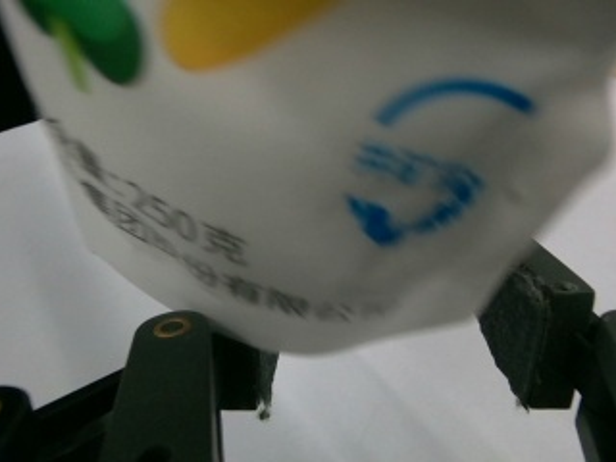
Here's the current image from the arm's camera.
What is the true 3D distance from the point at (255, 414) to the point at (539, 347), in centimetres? 11cm
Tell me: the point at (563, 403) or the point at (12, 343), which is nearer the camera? The point at (563, 403)
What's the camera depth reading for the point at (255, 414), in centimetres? 14cm
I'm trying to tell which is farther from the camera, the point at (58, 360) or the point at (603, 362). The point at (58, 360)
